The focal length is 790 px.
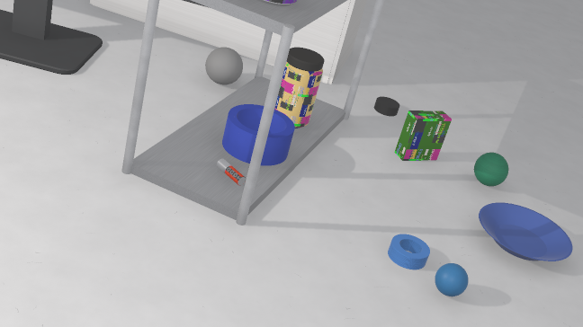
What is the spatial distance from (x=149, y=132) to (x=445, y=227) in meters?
0.464

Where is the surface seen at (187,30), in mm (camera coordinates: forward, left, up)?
(1544, 202, 258)

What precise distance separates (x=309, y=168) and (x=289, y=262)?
0.824 ft

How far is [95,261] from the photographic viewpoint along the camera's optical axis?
91.4cm

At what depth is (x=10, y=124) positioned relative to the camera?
1.124 metres

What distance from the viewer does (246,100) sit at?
1335mm

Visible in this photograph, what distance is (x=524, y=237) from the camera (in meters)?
1.178

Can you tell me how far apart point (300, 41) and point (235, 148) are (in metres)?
0.409

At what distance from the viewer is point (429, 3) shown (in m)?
2.178

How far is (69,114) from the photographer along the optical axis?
1186 mm

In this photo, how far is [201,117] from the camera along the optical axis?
1.244 meters

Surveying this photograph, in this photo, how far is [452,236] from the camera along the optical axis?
1.139 meters

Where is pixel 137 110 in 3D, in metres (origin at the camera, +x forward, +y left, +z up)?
(1.035, 0.200, 0.070)

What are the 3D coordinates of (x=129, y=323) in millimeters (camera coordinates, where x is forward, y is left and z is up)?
(840, 170, -169)

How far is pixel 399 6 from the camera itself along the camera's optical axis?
6.811ft

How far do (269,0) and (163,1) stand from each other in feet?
2.059
